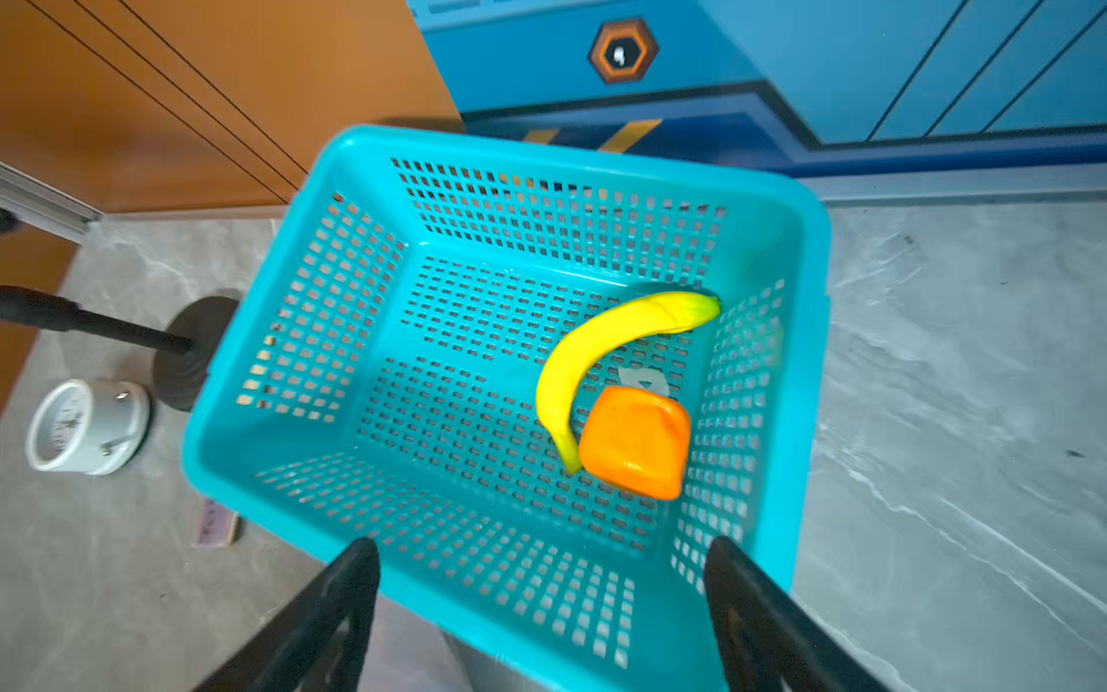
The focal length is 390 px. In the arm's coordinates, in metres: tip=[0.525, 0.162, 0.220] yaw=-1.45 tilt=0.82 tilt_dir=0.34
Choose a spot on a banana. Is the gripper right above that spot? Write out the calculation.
Banana: at (663, 313)
Going straight down, the gripper lands at: (600, 501)
Offset right in the image ≈ 0.054 m
Offset up in the image ≈ 0.120 m
Image right, in the arm's axes = (cos(yaw), sin(yaw)) = (cos(-1.45), sin(-1.45)) = (0.121, -0.993)
Image up, in the arm's axes = (-sin(yaw), cos(yaw)) = (0.993, 0.121)
Move = offset right · image right + offset up · image up = 0.054 · (0.121, -0.993) + 0.120 · (0.993, 0.121) = (0.126, -0.039) m
New position = tip + move = (0.525, 0.162) + (0.126, -0.039) = (0.651, 0.123) m
Length of the move = √(0.126² + (-0.039)²) = 0.132 m
Lined up (within 0.02 m)? 0.132 ≥ 0.02, so no
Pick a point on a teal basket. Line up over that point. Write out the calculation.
Teal basket: at (451, 248)
Going straight down, the gripper lands at: (600, 501)
Offset right in the image ≈ -0.129 m
Offset up in the image ≈ 0.209 m
Image right, in the arm's axes = (cos(yaw), sin(yaw)) = (cos(-1.45), sin(-1.45)) = (0.121, -0.993)
Image up, in the arm's axes = (-sin(yaw), cos(yaw)) = (0.993, 0.121)
Move = offset right · image right + offset up · image up = -0.129 · (0.121, -0.993) + 0.209 · (0.993, 0.121) = (0.192, 0.153) m
New position = tip + move = (0.525, 0.162) + (0.192, 0.153) = (0.717, 0.315) m
Length of the move = √(0.192² + 0.153²) = 0.246 m
Already lined up (within 0.02 m)? 0.246 ≥ 0.02, so no
